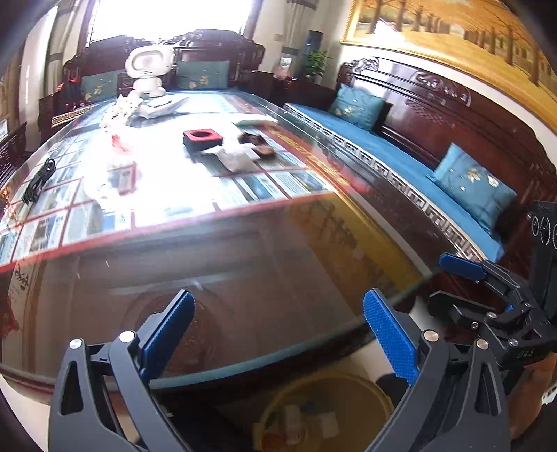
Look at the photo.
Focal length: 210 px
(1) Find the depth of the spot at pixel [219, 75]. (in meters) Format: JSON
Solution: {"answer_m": 1.624}
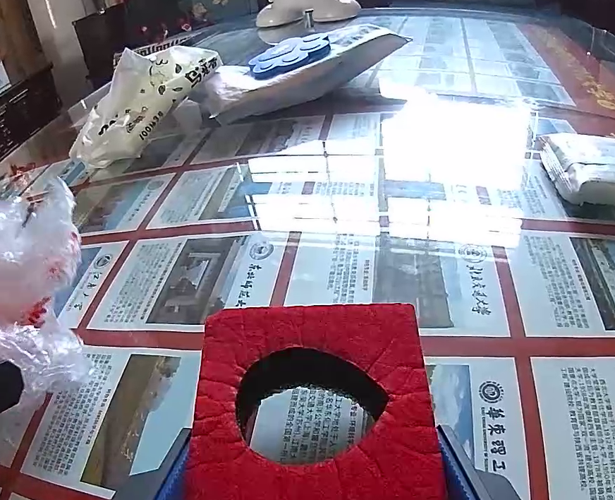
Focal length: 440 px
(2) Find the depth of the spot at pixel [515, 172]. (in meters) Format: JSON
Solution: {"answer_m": 0.255}
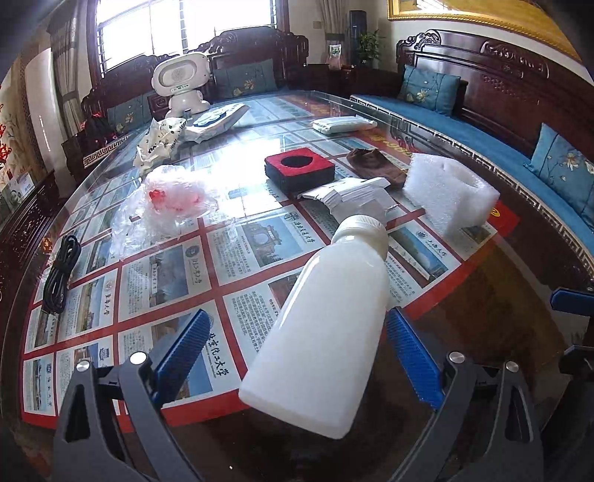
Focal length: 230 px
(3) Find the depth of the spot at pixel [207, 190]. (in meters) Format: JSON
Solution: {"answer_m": 0.207}
